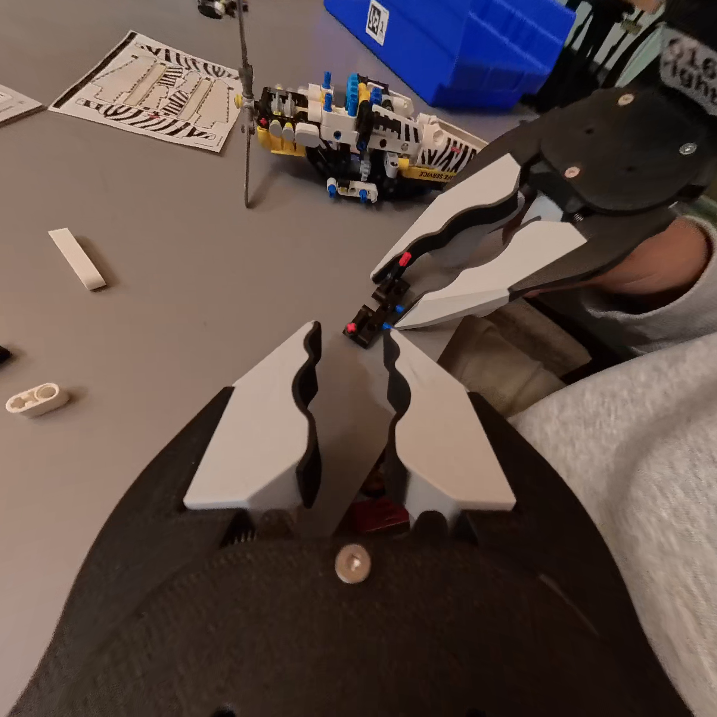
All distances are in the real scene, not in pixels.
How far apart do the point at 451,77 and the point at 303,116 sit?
0.813 ft

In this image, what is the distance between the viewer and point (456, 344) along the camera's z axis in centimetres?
22.8

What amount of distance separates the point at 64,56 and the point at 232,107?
4.67 inches

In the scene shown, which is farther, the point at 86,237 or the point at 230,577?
the point at 86,237

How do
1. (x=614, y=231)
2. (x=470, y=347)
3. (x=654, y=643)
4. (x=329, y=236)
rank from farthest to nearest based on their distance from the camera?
(x=470, y=347), (x=329, y=236), (x=614, y=231), (x=654, y=643)

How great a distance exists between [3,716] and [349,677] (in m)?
0.12

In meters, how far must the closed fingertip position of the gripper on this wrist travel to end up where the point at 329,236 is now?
0.10

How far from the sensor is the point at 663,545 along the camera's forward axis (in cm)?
12.0

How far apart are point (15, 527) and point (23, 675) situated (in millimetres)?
42

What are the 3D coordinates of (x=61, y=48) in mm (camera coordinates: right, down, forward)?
(-228, -238, 231)

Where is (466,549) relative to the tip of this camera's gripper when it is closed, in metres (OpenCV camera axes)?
(0.019, 0.048, -0.100)

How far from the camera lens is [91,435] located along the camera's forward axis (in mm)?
119

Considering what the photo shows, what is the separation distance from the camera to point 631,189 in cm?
13.8

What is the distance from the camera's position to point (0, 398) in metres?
0.12

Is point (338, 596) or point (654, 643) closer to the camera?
point (338, 596)

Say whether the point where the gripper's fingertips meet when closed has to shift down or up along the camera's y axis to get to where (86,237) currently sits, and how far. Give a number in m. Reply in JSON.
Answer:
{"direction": "up", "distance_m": 0.050}

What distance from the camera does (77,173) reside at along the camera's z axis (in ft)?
0.59

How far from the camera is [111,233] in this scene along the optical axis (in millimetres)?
165

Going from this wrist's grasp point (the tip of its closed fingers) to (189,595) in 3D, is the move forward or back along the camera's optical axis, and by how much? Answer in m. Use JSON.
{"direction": "back", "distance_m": 0.106}

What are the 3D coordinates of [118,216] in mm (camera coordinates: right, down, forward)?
(-137, -81, 172)

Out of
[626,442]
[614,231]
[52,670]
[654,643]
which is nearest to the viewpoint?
[52,670]

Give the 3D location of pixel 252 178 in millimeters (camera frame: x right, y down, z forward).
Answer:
(-77, -131, 220)

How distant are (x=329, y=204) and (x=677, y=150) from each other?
19.2 centimetres

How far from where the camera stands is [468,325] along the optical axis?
9.24 inches

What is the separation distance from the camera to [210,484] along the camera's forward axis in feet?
0.22

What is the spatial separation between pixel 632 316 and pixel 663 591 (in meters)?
0.18

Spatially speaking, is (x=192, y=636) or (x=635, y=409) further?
(x=635, y=409)
